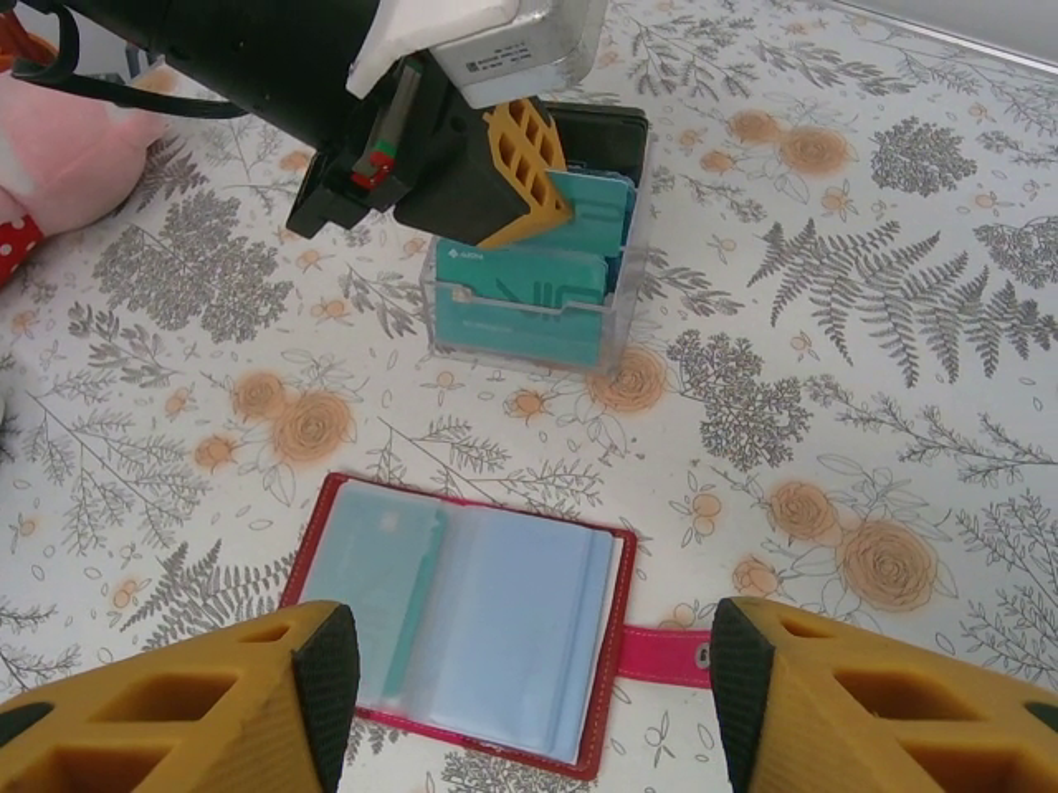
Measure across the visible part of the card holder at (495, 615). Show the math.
True size: about 10.3 cm
Opposite edges: (463, 745), (530, 512)
Apparent size = sqrt((530 - 463)^2 + (745 - 512)^2) = 242 px
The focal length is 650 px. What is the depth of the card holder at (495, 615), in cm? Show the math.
Distance = focal length * true size / apparent size = 650 * 10.3 / 242 = 27.7 cm
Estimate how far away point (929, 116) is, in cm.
39.7
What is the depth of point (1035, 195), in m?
0.360
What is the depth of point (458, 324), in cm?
35.0
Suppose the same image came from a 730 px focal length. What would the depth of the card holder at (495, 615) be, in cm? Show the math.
Distance = focal length * true size / apparent size = 730 * 10.3 / 242 = 31.1 cm
